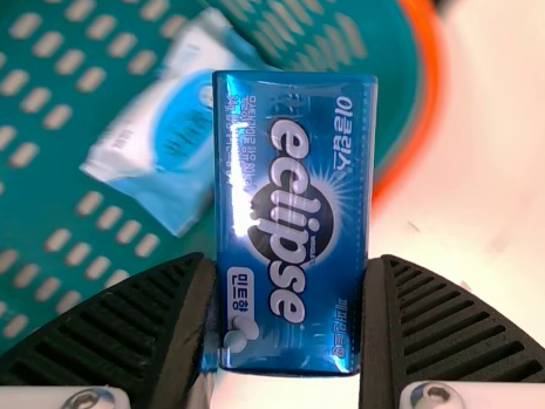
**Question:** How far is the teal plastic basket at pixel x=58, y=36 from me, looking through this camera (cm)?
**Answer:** 33.1 cm

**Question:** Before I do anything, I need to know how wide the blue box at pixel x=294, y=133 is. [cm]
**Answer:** 3.7 cm

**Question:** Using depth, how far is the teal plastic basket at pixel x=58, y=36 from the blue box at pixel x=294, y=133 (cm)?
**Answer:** 31.3 cm

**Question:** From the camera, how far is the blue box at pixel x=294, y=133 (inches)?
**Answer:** 4.3 in

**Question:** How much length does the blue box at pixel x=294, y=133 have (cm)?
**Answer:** 7.5 cm

